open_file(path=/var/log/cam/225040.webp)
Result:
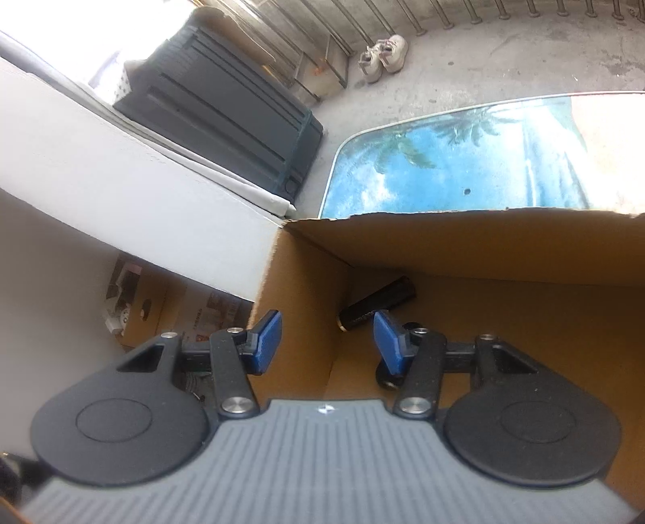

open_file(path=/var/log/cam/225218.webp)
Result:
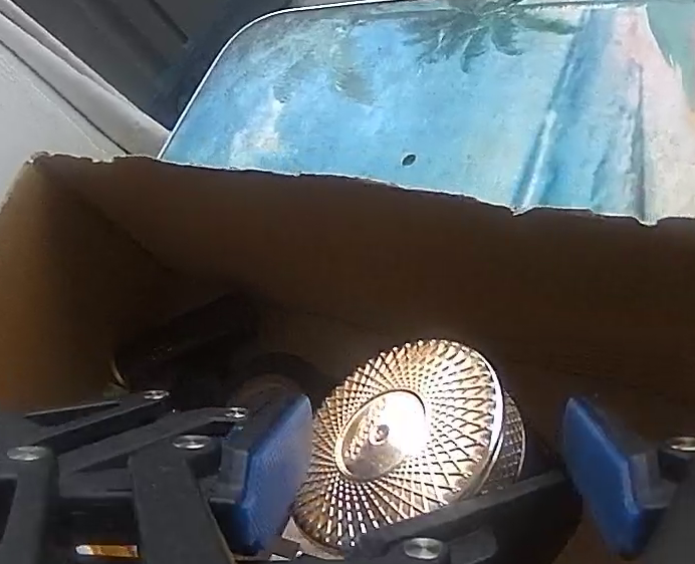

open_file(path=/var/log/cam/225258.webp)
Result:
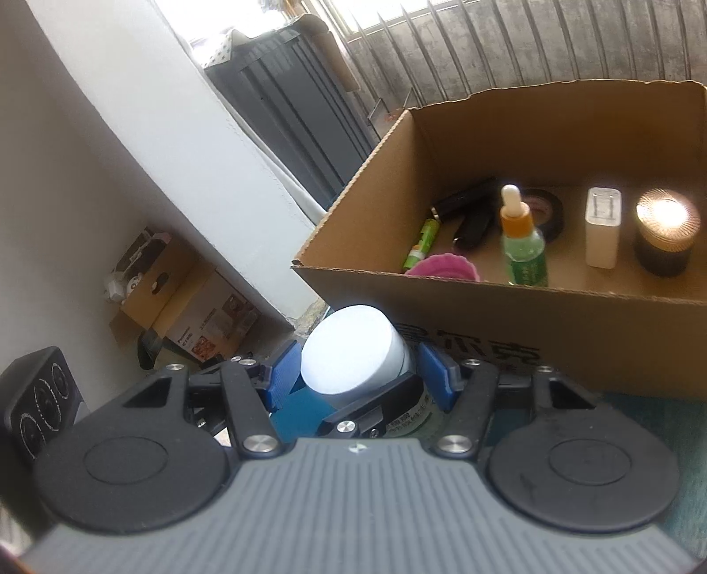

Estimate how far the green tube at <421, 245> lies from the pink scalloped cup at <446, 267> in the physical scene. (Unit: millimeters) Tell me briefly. Looks like 55 millimetres.
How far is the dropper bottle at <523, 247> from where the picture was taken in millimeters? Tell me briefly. Somewhere near 211 millimetres.
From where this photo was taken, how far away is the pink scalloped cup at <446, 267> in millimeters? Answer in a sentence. It's 286 millimetres away.
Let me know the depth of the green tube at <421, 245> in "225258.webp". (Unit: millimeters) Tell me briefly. Estimated at 334 millimetres.
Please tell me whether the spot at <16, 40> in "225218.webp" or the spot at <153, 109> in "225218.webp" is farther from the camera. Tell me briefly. Looks like the spot at <153, 109> in "225218.webp".
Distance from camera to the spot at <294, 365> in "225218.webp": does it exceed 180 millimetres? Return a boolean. true
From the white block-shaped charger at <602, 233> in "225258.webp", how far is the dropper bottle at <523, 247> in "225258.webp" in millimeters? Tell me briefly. Around 72 millimetres.
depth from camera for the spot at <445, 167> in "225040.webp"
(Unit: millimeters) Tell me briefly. Around 309 millimetres.
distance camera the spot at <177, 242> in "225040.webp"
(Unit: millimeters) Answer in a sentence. The spot at <177, 242> in "225040.webp" sits about 820 millimetres away.
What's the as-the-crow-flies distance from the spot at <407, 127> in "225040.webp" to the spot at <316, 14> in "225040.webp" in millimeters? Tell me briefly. Close to 1517 millimetres.
